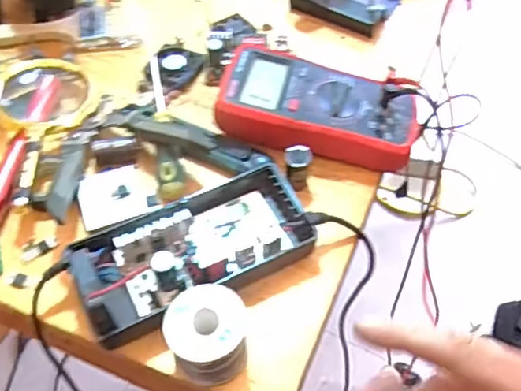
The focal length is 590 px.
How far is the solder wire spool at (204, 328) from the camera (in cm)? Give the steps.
Endpoints: (204, 284), (204, 385)
Real size: about 7.1 cm
Size in the image = 385 - 284 = 101 px
Distance = focal length * real size / size in the image = 590 * 7.1 / 101 = 41.5 cm
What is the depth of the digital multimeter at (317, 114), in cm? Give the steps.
Endpoints: (220, 79), (416, 139)
Real size: about 19.3 cm
Size in the image = sqrt((416 - 220)^2 + (139 - 79)^2) = 205 px
Distance = focal length * real size / size in the image = 590 * 19.3 / 205 = 55.5 cm
